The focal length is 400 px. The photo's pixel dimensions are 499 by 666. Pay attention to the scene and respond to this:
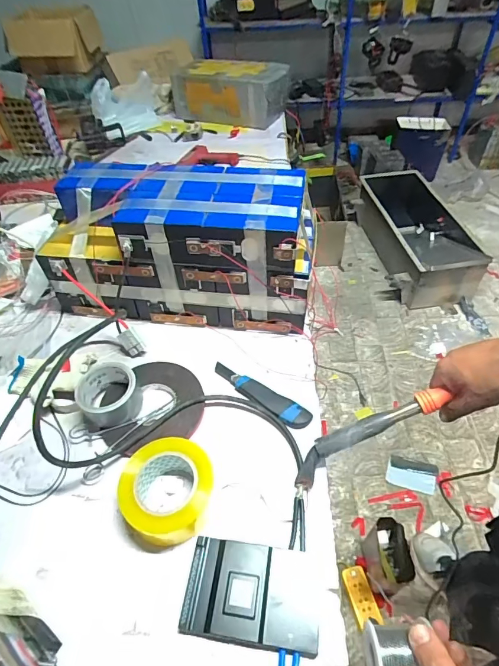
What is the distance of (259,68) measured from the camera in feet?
4.670

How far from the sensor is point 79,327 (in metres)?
0.797

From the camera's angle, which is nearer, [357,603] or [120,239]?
[120,239]

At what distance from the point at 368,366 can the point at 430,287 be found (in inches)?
17.08

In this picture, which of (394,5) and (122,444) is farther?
(394,5)

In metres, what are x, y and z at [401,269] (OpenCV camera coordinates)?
(0.683, -0.286, 1.798)

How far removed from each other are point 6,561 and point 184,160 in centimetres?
111.7

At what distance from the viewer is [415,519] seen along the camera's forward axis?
1.208m

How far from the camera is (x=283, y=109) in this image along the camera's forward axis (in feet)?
5.081

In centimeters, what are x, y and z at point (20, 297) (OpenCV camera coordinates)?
(-48.0, -7.4, 83.7)

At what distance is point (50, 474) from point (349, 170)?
2.528 m

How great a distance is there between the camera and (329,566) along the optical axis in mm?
501

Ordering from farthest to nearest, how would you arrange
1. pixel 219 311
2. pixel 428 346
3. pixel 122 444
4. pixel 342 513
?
pixel 428 346 > pixel 342 513 > pixel 219 311 > pixel 122 444

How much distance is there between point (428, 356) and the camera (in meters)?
1.593

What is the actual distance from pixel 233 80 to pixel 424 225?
115.4 cm

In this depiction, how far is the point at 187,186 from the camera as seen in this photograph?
2.300 feet

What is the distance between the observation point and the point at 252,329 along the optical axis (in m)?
0.770

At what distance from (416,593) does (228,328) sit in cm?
91.1

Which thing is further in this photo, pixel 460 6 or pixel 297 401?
pixel 460 6

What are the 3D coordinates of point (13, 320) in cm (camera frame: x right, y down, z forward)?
(-48.5, -2.6, 82.2)

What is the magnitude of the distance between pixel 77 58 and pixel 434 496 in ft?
6.585

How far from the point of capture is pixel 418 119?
2365 mm

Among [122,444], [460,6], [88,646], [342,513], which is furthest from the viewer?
[460,6]
